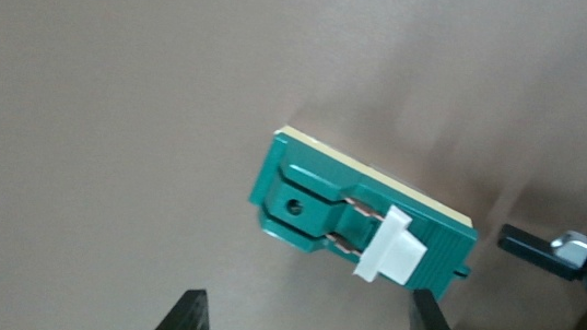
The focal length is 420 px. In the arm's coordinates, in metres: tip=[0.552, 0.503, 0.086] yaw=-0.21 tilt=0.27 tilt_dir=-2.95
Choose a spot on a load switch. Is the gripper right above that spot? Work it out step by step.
Load switch: pixel (362, 226)
Spot straight below the gripper: (339, 251)
Error right in the picture ≈ 0.011 m
Error up in the picture ≈ 0.012 m
Picture right, in the arm's axes = (cos(yaw), sin(yaw)) = (cos(-0.21), sin(-0.21)) = (0.978, -0.208)
Picture up, in the arm's axes = (-sin(yaw), cos(yaw)) = (0.208, 0.978)
Move = error right * picture right + error up * picture up = 0.011 * (0.978, -0.208) + 0.012 * (0.208, 0.978) = (0.013, 0.009) m
Target = tip + move = (0.552, 0.503) + (0.013, 0.009) = (0.565, 0.512) m
Distance to move = sqrt(0.013^2 + 0.009^2) = 0.016 m
Lined up (within 0.02 m)? 0.016 < 0.02, so yes
